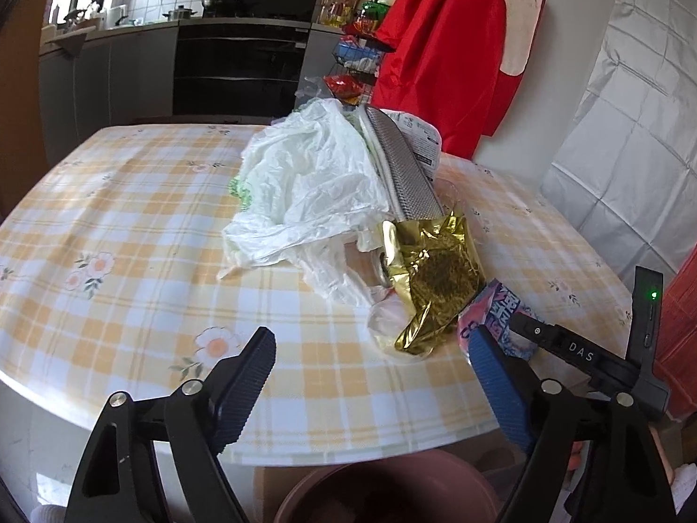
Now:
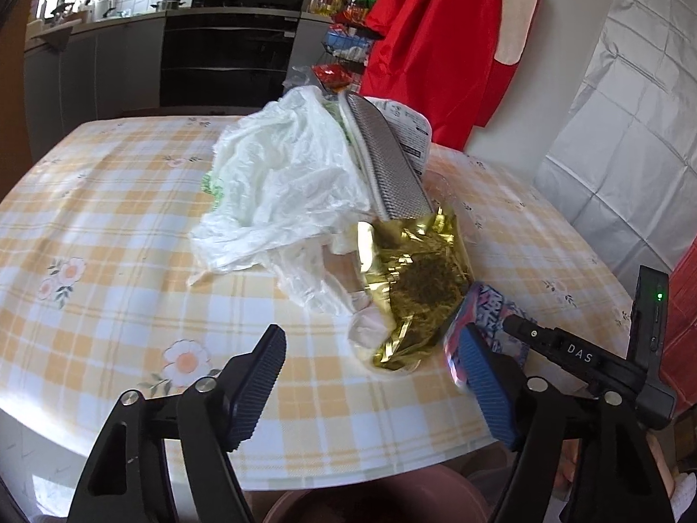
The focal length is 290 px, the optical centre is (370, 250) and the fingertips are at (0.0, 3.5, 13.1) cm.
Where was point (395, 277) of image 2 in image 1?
[415, 269]
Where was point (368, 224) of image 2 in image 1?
[391, 223]
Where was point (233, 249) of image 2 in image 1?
[270, 244]
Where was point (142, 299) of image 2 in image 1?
[173, 290]
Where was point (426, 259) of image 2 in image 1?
[441, 254]
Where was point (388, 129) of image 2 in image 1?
[402, 139]
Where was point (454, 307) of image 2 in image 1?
[467, 299]
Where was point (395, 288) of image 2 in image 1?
[415, 280]
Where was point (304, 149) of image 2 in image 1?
[328, 157]
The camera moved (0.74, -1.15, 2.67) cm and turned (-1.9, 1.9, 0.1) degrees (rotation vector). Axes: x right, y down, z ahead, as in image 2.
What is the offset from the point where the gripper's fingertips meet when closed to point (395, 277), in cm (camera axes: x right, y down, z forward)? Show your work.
Match in image 1: (415, 269)
Lens distortion: small
With the camera's turn undone = (415, 269) rotated by (1.9, -1.9, -0.1) degrees = (405, 259)
Parallax in y = 259 - 277 = -18 px
Pixels from centre = 259 - 250 = 9 px
Depth = (focal length * move down - pixels from centre * move ahead) / parallax = (290 * (-1.15) - 9 * 2.67) / (-18) = (-333.5 - 24.03) / (-18) = -357.53 / (-18) = 19.9 cm
Right of the camera = (x - centre x) * depth / focal length = (395 - 370) * 19.9 / 290 = 1.7 cm
Down from the camera = (y - centre y) * depth / focal length = (277 - 250) * 19.9 / 290 = 1.9 cm
From the fingertips = (right, down, depth) - fingertips = (1.7, 1.9, 19.9) - (0.0, 3.5, 13.1) = (1.7, -1.6, 6.8) cm
Is that point where the fingertips would close? no
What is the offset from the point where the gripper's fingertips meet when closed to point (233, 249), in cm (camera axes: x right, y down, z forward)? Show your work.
Match in image 1: (270, 244)
Lens distortion: too large to triangulate
Depth by eye ~ 18.0 cm
Right of the camera ~ -9.2 cm
Down from the camera ~ -0.1 cm
From the fingertips = (right, down, depth) - fingertips = (-9.2, -0.1, 18.0) - (0.0, 3.5, 13.1) = (-9.2, -3.6, 4.9) cm
Is that point where the fingertips would close? no
